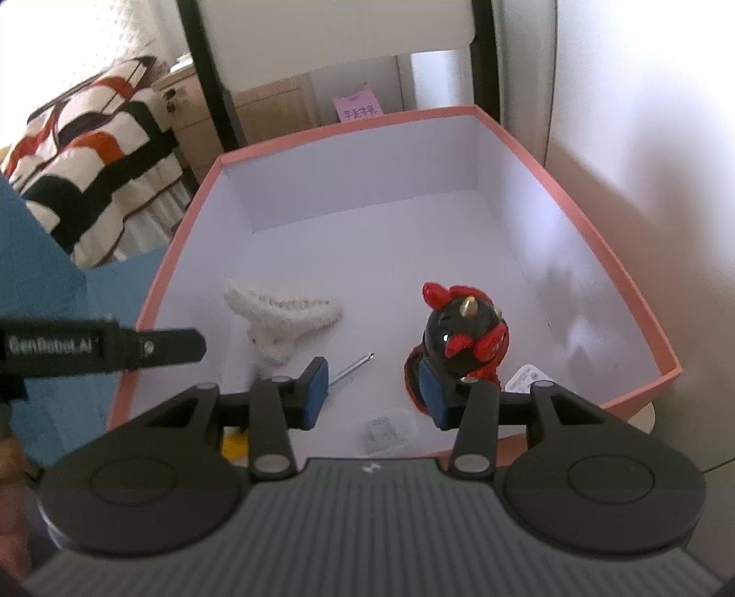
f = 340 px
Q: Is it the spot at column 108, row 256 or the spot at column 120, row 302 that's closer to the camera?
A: The spot at column 120, row 302.
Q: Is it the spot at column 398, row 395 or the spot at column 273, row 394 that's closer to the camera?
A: The spot at column 273, row 394.
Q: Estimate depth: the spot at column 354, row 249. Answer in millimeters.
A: Around 378 millimetres.
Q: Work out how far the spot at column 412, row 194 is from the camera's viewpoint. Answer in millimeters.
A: Around 416 millimetres.
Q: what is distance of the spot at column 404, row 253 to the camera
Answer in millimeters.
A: Around 363 millimetres.
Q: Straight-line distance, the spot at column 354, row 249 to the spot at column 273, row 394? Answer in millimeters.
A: Around 300 millimetres.
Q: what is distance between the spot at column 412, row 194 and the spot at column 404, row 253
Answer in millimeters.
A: Around 98 millimetres.
